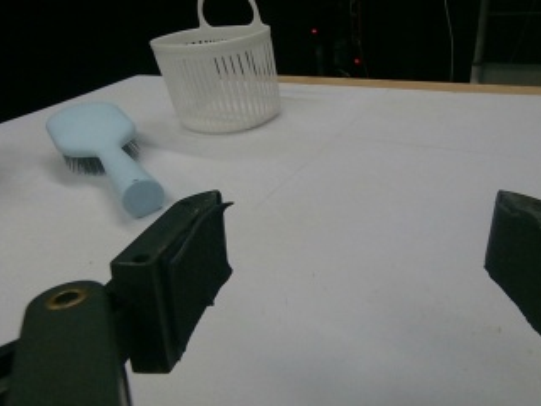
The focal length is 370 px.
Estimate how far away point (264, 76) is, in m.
0.39
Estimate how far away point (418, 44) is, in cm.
169.7
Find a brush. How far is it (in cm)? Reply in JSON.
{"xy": [90, 127], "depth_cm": 35.1}
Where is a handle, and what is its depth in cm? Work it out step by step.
Pixel: (139, 190)
Edges: (118, 191), (141, 169)
Apparent span = √((141 - 118)² + (191 - 169)²) = 32 px
Actual span ≈ 2.4 cm
Depth = focal length × actual span / apparent span = 370 × 2.4 / 32 = 27.8 cm
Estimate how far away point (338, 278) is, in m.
0.20
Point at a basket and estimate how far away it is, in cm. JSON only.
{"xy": [215, 60], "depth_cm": 35.0}
